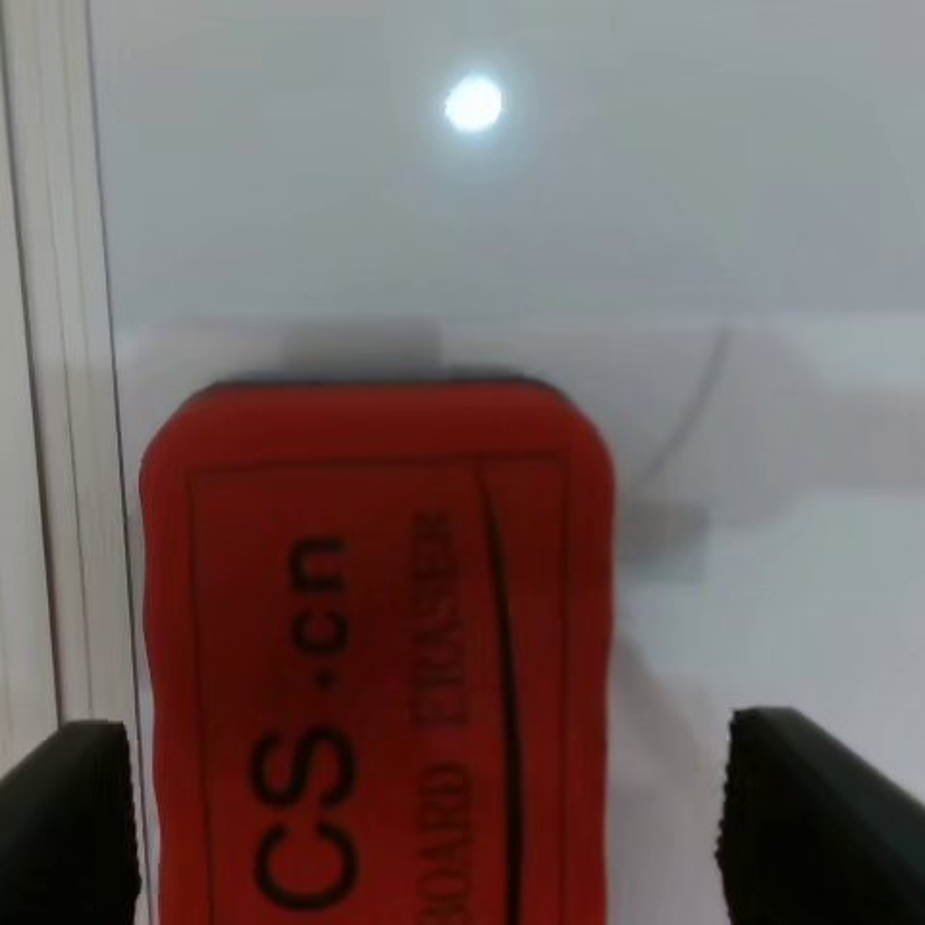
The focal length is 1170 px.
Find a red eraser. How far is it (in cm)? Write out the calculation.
Position in the image: (376, 658)
Opposite edges: (149, 651), (607, 651)
Size in the image = 607 − 149 = 458 px
Actual size ≈ 5.8 cm
Depth = focal length × actual size / size in the image = 1170 × 5.8 / 458 = 14.8 cm
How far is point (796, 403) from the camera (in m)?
0.167
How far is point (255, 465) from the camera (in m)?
0.144
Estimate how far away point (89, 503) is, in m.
0.162
